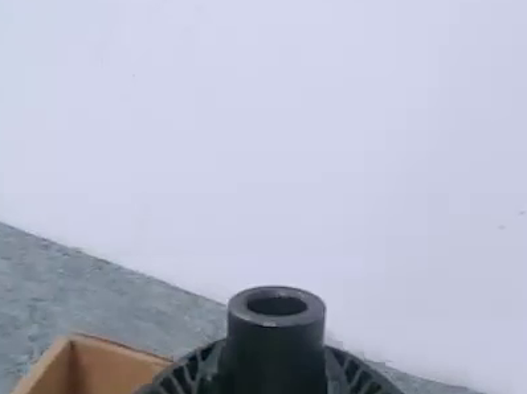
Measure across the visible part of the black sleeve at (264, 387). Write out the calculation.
True size ≈ 2.0 cm
Opposite edges: (225, 387), (326, 387)
Size in pixels = 326 − 225 = 101 px
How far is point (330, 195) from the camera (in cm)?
40.2
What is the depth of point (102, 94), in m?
0.40
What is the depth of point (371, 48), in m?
0.36
